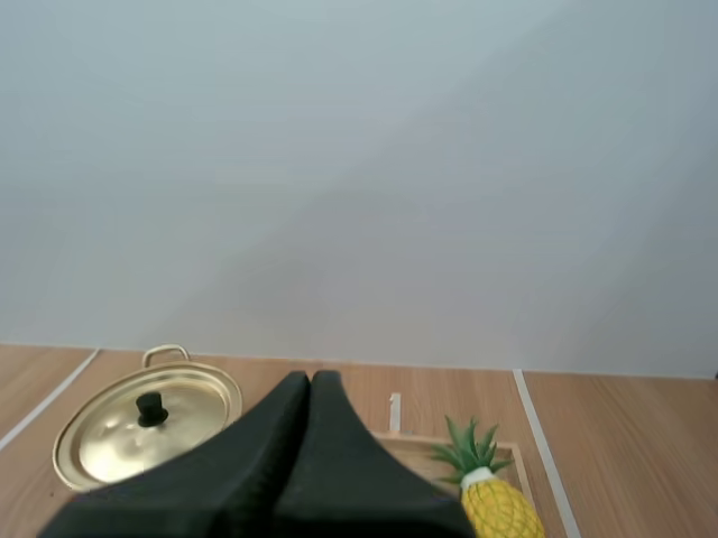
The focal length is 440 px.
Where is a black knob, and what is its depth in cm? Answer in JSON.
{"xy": [153, 414], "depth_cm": 41.0}
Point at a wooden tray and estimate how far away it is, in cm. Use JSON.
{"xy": [410, 448], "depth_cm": 46.3}
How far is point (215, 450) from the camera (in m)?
0.070
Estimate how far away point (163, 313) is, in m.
0.615
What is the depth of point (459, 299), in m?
0.559
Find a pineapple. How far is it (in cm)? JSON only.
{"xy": [499, 512], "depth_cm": 34.1}
